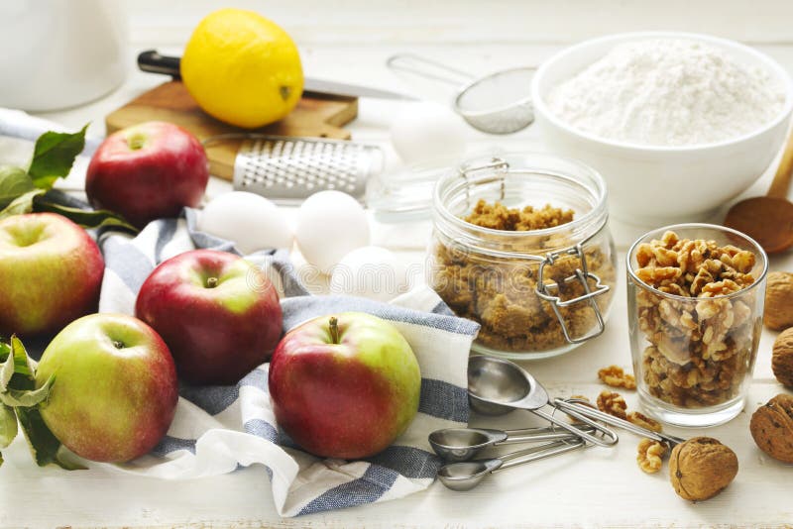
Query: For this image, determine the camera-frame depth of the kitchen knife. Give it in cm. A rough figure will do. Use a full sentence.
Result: The depth of the kitchen knife is 112 cm.
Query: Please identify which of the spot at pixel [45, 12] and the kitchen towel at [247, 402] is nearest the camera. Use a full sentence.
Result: Of the spot at pixel [45, 12] and the kitchen towel at [247, 402], the shallower in depth is the kitchen towel at [247, 402].
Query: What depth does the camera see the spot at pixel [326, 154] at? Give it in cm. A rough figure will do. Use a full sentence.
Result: The distance from the camera to the spot at pixel [326, 154] comes out to 103 cm.
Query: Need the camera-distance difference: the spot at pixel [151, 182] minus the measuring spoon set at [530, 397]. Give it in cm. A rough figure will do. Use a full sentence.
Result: The range offset of the spot at pixel [151, 182] beyond the measuring spoon set at [530, 397] is 14 cm.
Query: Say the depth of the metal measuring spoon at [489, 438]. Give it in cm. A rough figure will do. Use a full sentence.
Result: The distance between the lens and the metal measuring spoon at [489, 438] is 76 cm.
